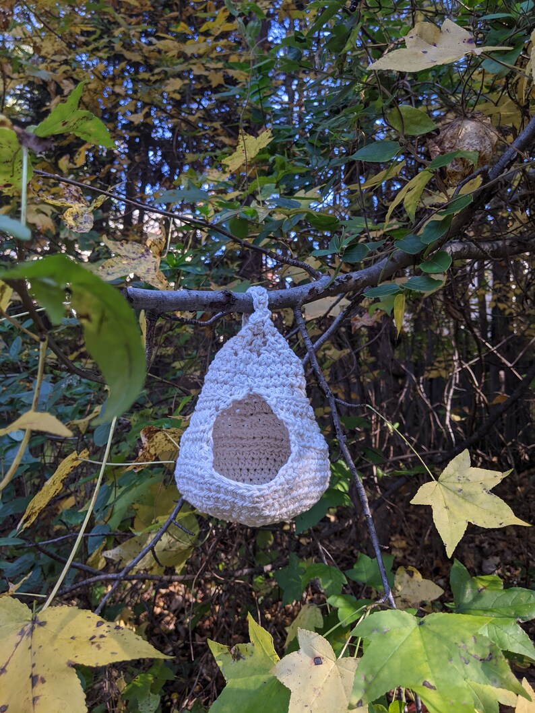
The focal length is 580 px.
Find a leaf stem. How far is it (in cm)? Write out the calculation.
Pixel: (85, 520)
Endpoints: (43, 611), (116, 417)
Span in the image = sqrt((116 - 43)**2 + (611 - 417)**2) = 207 px
Real span ~ 14.6 cm
Distance = focal length * real span / span in the image = 580 * 14.6 / 207 = 40.9 cm
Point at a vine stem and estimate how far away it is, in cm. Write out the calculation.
Pixel: (345, 454)
Endpoints: (298, 306), (394, 608)
Span in the image = sqrt((394 - 298)**2 + (608 - 306)**2) = 317 px
Real span ~ 26.7 cm
Distance = focal length * real span / span in the image = 580 * 26.7 / 317 = 48.9 cm
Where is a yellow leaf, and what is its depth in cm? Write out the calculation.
Pixel: (430, 48)
Endpoints: (368, 68), (511, 48)
Span in the image = sqrt((511 - 368)**2 + (68 - 48)**2) = 144 px
Real span ~ 11.2 cm
Distance = focal length * real span / span in the image = 580 * 11.2 / 144 = 45.1 cm
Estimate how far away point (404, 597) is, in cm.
61.2
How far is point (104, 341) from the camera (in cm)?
25.1
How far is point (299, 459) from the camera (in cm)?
48.7
